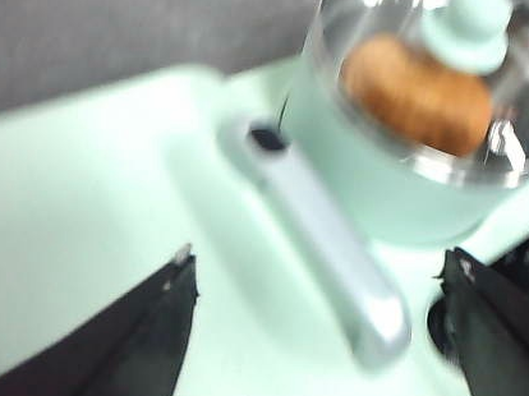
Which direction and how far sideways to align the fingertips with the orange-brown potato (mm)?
Something like 61 millimeters right.

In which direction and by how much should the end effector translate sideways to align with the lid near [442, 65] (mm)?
I'd say 65 millimeters right.

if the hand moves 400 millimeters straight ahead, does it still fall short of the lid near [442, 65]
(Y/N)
N.

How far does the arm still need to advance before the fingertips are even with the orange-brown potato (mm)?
Around 196 millimeters to go.

